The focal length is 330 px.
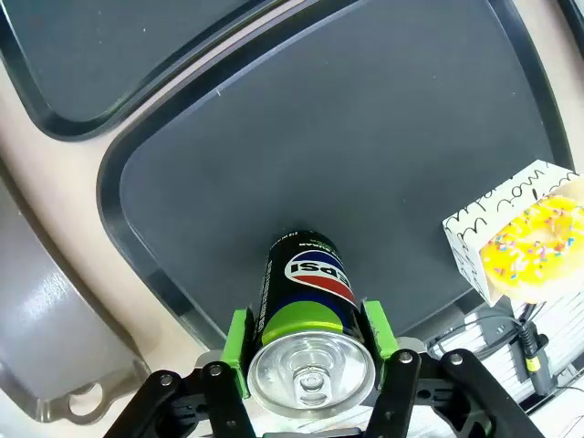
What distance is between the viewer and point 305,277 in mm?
148

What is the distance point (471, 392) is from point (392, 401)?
0.086 feet

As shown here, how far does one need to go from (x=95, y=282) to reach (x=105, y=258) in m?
0.028

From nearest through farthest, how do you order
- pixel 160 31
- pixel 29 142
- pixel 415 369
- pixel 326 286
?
pixel 415 369 < pixel 326 286 < pixel 160 31 < pixel 29 142

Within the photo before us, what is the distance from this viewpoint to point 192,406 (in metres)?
0.093

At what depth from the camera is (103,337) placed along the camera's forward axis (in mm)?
259

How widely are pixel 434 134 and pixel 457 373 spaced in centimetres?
16.7

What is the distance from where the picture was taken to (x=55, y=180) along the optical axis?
211 mm

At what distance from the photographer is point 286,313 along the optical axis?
12.5 centimetres

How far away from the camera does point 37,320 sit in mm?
255

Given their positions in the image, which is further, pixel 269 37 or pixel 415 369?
pixel 269 37

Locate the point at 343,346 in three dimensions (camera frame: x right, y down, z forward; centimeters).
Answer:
(1.9, 4.4, 11.3)

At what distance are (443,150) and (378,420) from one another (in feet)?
0.622

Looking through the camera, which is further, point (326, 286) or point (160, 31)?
point (160, 31)

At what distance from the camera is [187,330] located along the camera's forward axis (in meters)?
0.249

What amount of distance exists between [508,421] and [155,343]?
27.4 cm

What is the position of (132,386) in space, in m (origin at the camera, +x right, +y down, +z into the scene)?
(-0.151, 0.154, 0.262)

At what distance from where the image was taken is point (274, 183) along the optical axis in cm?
21.7

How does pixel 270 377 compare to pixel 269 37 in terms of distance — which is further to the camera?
pixel 269 37

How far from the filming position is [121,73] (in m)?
0.186

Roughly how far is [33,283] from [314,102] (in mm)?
292

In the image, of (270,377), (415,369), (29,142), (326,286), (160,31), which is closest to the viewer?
(415,369)

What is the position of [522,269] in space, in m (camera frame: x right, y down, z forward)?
(0.138, 0.028, 0.163)
